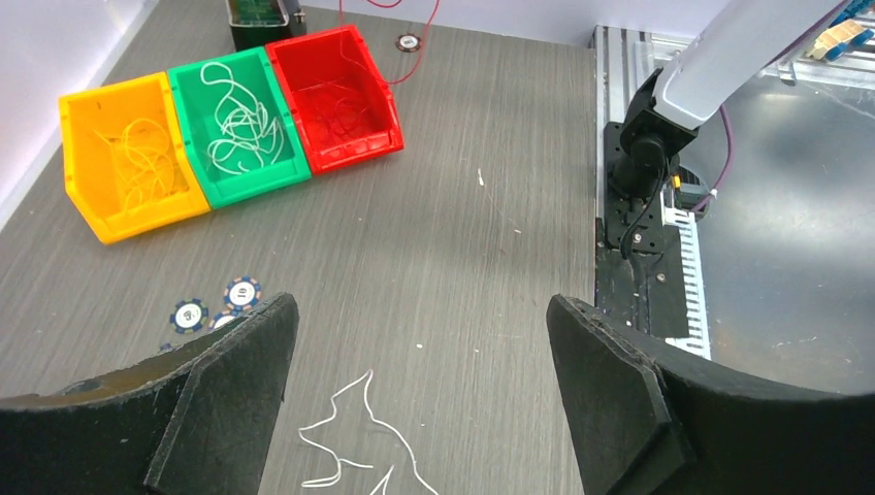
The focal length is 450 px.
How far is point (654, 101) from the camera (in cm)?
45.7
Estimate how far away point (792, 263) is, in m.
0.547
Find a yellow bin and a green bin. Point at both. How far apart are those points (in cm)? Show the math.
Yellow bin: at (135, 193), depth ≈ 55.1 cm
Green bin: at (245, 152), depth ≈ 58.1 cm
Difference across the image ≈ 13.7 cm
Depth difference = 58.1 - 55.1 = 3.0 cm
Total distance = √(difference across the image² + depth difference²) = √(13.7² + 3.0²) = 14.0 cm
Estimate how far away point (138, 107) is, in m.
0.554
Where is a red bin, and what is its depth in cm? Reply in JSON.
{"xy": [332, 83], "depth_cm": 64.2}
